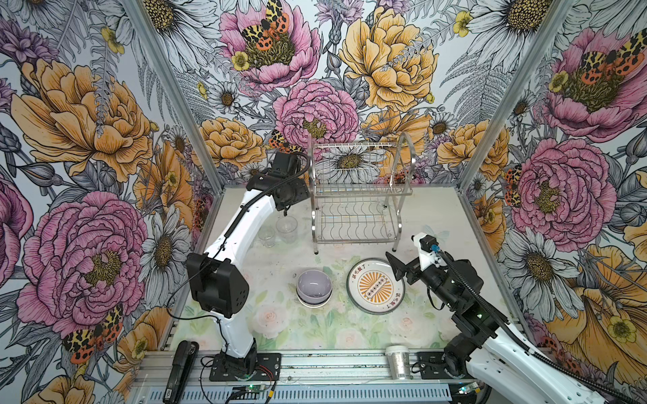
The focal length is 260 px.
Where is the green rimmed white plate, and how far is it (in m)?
(393, 308), 0.837 m
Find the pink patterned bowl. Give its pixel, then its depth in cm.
(319, 305), 81.2 cm
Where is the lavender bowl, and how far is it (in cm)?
(314, 286), 86.6 cm
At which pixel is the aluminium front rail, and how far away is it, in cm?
(308, 365), 76.6 cm
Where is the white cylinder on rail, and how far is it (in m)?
(398, 356), 0.726 m
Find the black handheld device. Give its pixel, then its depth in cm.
(185, 351), 73.5 cm
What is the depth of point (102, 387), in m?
0.635
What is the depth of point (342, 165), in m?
1.207
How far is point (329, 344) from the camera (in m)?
0.798
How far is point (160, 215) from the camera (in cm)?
85.4
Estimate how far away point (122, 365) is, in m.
0.693
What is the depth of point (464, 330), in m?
0.560
